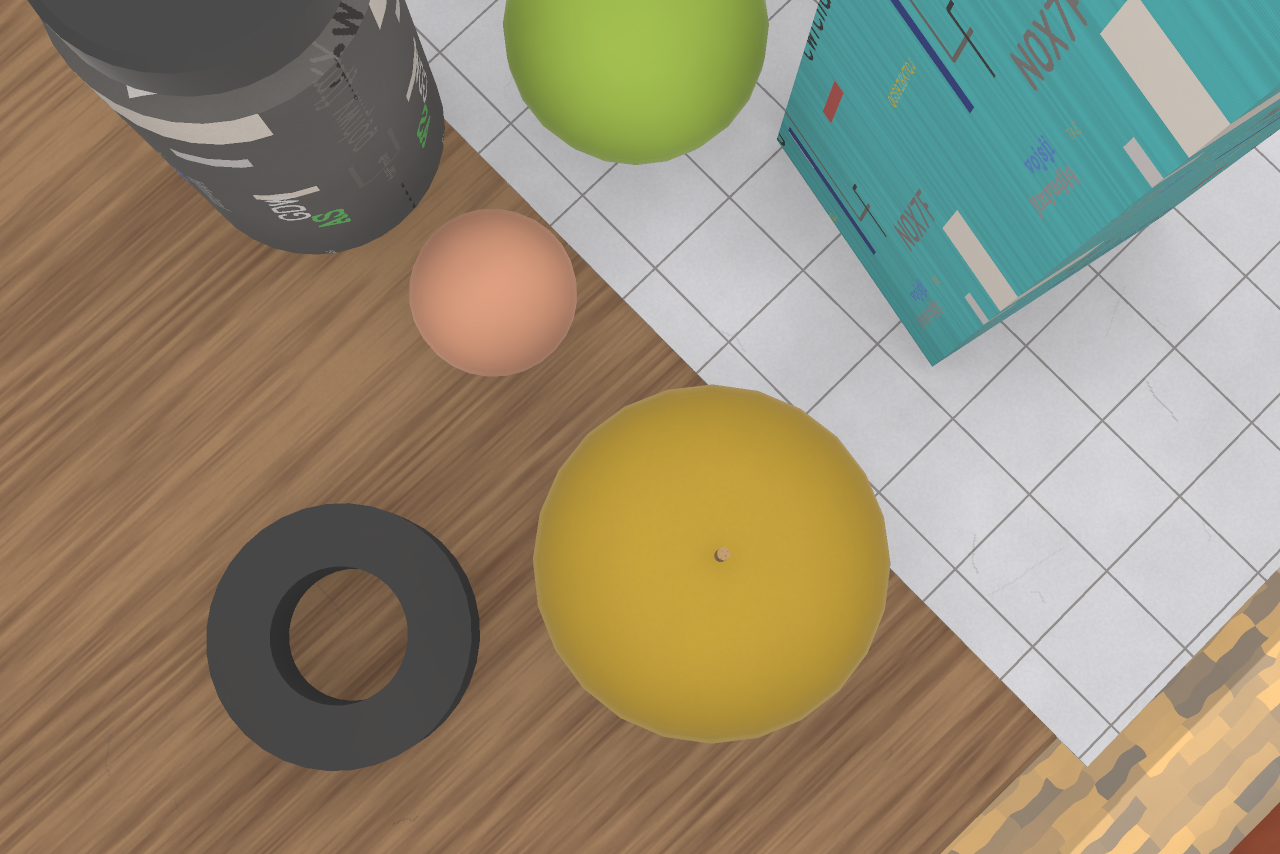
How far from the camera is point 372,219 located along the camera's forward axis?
0.345m

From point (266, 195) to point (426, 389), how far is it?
72 millimetres

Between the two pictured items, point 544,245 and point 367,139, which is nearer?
point 367,139

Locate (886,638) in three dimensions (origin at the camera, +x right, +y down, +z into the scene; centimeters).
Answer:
(6.0, 5.2, 35.4)

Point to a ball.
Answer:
[493, 292]

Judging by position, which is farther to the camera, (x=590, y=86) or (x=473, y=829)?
(x=473, y=829)

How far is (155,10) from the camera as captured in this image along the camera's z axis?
244mm

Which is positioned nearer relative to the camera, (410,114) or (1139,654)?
(410,114)

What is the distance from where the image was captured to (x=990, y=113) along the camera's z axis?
244mm

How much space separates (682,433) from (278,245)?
0.122 meters

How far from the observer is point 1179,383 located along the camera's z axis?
36.2cm

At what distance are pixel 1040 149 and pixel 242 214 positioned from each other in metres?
0.181

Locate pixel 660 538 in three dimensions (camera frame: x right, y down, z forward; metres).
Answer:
(0.004, 0.022, 0.286)

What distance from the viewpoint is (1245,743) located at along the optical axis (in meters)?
1.025

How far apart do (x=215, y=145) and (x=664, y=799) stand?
0.184m

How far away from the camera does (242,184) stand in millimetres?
300

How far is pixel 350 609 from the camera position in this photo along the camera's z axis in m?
0.355

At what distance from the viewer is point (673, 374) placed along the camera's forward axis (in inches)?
14.27
